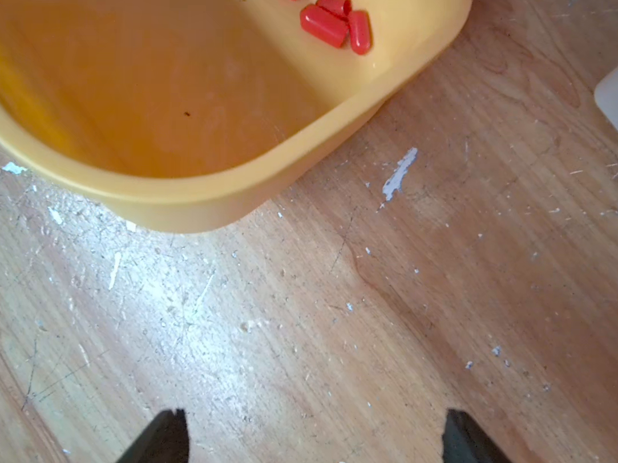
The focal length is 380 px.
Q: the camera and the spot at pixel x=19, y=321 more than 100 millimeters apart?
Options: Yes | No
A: Yes
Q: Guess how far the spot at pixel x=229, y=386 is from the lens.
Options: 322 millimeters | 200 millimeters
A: 200 millimeters
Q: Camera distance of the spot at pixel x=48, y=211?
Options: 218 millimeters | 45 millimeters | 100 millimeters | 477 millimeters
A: 218 millimeters
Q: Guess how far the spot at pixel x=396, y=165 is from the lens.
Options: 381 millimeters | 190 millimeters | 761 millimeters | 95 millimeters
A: 190 millimeters
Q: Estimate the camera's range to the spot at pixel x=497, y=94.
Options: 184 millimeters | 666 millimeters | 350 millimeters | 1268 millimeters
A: 184 millimeters
